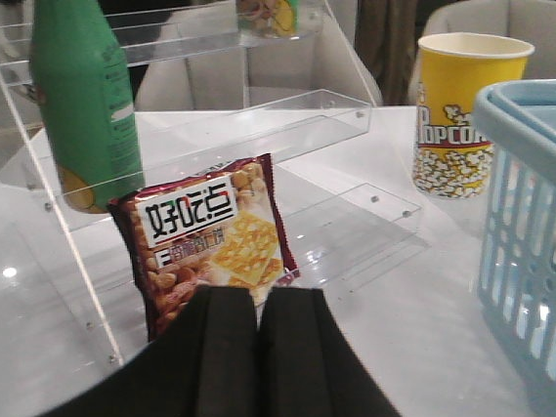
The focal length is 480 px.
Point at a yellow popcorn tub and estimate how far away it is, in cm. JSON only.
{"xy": [462, 62], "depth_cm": 50.5}
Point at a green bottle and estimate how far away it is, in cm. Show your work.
Location: (78, 63)
Edge pixels: (41, 112), (130, 94)
Apparent size = √((130 - 41)² + (112 - 94)²) = 91 px
Actual size ≈ 6.3 cm
Depth = focal length · actual size / apparent size = 480 · 6.3 / 91 = 33.2 cm
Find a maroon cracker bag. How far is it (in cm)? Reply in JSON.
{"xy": [208, 229], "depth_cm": 37.2}
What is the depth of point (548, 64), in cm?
104.2
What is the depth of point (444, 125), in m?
0.555
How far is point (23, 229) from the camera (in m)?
0.554
